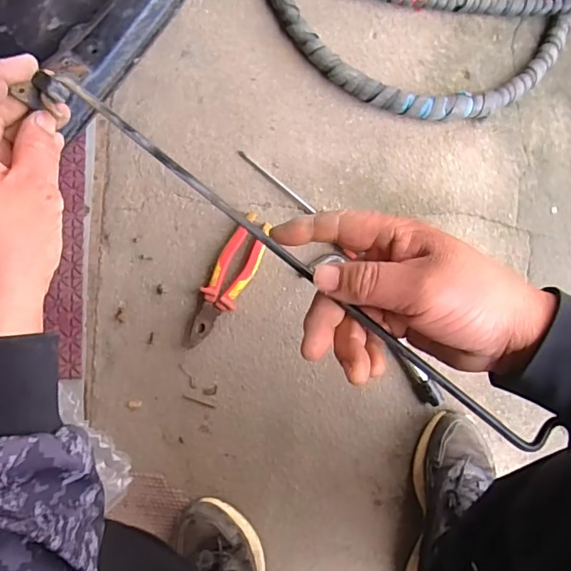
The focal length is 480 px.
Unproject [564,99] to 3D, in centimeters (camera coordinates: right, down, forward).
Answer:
(46.6, -31.2, 78.1)

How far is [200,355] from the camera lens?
2.414 feet

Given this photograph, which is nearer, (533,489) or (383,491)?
(533,489)

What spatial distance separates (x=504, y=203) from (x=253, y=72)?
0.444 m

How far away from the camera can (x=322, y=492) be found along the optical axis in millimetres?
737

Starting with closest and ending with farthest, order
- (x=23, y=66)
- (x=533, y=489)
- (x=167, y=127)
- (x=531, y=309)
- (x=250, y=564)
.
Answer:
1. (x=531, y=309)
2. (x=23, y=66)
3. (x=533, y=489)
4. (x=250, y=564)
5. (x=167, y=127)

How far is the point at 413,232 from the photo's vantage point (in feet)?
0.943

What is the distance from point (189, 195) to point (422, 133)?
0.370m

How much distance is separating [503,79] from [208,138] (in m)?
0.476

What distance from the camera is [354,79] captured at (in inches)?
27.17

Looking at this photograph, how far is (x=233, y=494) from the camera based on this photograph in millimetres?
739

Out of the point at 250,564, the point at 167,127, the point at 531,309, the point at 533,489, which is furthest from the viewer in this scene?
the point at 167,127

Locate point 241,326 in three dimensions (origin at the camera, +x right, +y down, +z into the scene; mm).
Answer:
(-65, 62, 736)

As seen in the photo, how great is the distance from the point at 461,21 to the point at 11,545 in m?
0.836

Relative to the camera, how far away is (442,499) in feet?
2.166

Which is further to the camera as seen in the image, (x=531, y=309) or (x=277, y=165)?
(x=277, y=165)

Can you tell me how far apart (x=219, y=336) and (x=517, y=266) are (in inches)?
18.95

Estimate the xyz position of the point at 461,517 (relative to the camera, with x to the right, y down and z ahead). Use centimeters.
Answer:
(22.2, 29.1, 61.1)

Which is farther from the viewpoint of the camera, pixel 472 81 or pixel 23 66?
pixel 472 81

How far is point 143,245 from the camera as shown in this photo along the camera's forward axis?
731 millimetres

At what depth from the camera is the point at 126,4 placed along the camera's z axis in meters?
0.598

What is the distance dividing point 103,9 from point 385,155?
43.2 centimetres

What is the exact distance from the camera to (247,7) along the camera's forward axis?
0.723 metres
